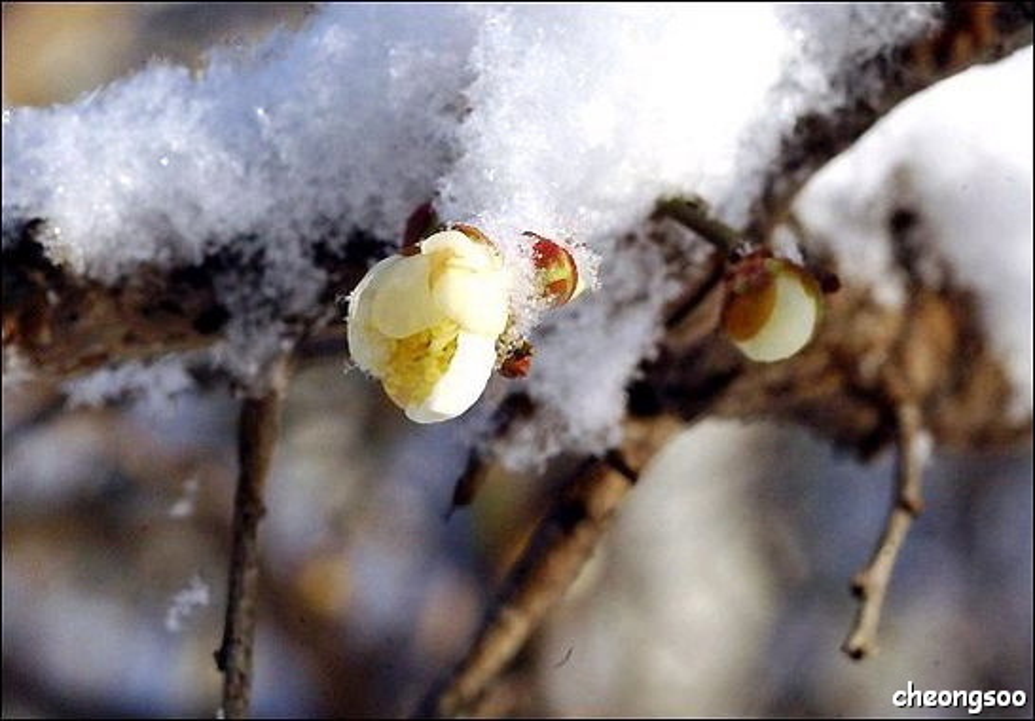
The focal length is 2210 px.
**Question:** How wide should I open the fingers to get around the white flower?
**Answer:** Around 13 millimetres

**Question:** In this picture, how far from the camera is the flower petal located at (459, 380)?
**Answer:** Around 185 millimetres

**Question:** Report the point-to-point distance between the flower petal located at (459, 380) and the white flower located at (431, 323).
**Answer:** Around 5 millimetres

